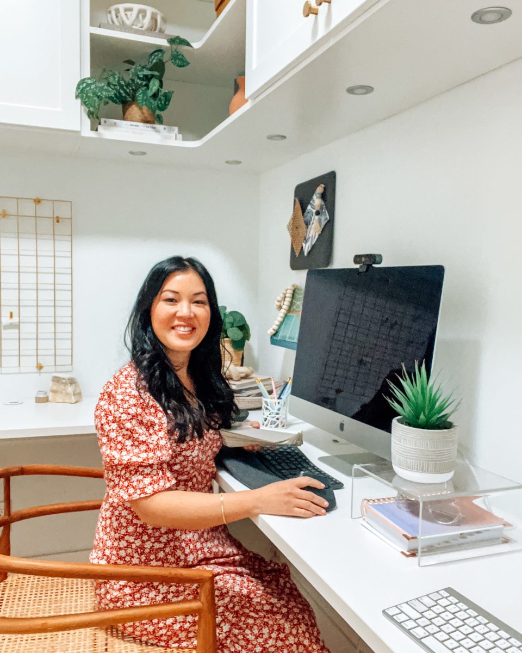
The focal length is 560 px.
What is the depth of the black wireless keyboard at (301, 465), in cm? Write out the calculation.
Opposite edges: (255, 454), (342, 488)
Actual span ≈ 23.3 cm
Span in pixels = √((342 - 255)² + (488 - 454)²) = 93 px
Depth = focal length × actual span / span in pixels = 560 × 23.3 / 93 = 140.3 cm
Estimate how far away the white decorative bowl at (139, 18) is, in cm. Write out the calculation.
Opposite edges: (107, 12), (165, 21)
Actual span ≈ 20.6 cm
Span in pixels = √((165 - 107)² + (21 - 12)²) = 59 px
Depth = focal length × actual span / span in pixels = 560 × 20.6 / 59 = 195.5 cm
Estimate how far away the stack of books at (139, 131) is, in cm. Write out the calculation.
Opposite edges: (97, 127), (181, 136)
Actual span ≈ 29.9 cm
Span in pixels = √((181 - 97)² + (136 - 127)²) = 84 px
Depth = focal length × actual span / span in pixels = 560 × 29.9 / 84 = 199.3 cm
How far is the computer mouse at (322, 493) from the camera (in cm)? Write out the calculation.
Opposite edges: (300, 471), (336, 507)
Actual span ≈ 10.4 cm
Span in pixels = √((336 - 300)² + (507 - 471)²) = 51 px
Depth = focal length × actual span / span in pixels = 560 × 10.4 / 51 = 114.2 cm
